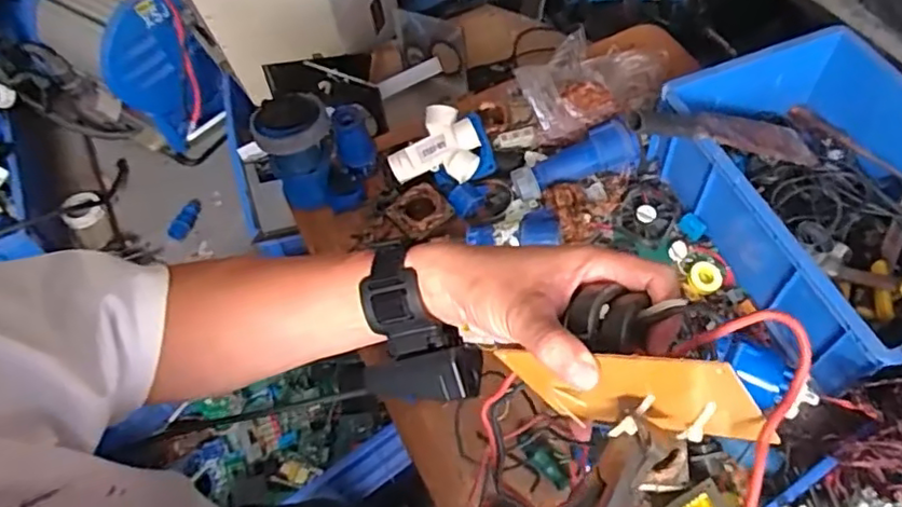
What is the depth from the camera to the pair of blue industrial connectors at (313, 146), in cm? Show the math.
Edges: (253, 141), (374, 141)
Physical size across the line of sight ≈ 19.4 cm
Size in pixels = 374 - 253 = 121 px
Focal length ≈ 630 px
Distance = focal length × physical size / size in pixels = 630 × 19.4 / 121 = 101.0 cm
